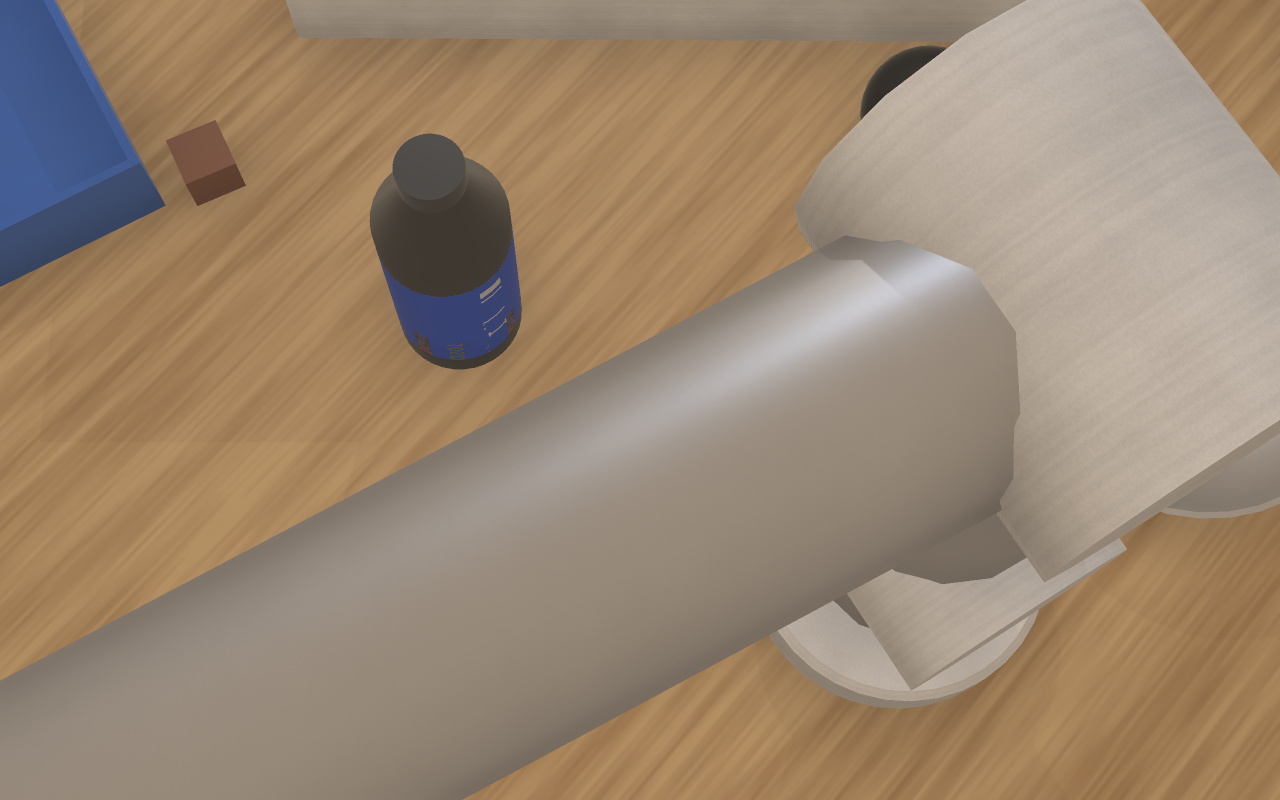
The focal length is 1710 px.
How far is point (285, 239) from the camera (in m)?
0.88
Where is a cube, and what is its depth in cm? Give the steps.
Position in the image: (205, 163)
Endpoints: (191, 130), (220, 195)
Span in pixels = sqrt((220 - 191)**2 + (195 - 130)**2) = 71 px
Actual span ~ 3.6 cm
Depth = focal length * actual span / span in pixels = 1710 * 3.6 / 71 = 86.7 cm
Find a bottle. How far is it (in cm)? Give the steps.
Position in the image: (447, 254)
Endpoints: (384, 271), (512, 230)
Span in pixels = sqrt((512 - 384)**2 + (271 - 230)**2) = 134 px
Actual span ~ 5.9 cm
Depth = focal length * actual span / span in pixels = 1710 * 5.9 / 134 = 75.3 cm
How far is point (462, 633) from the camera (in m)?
0.40
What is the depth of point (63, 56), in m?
0.90
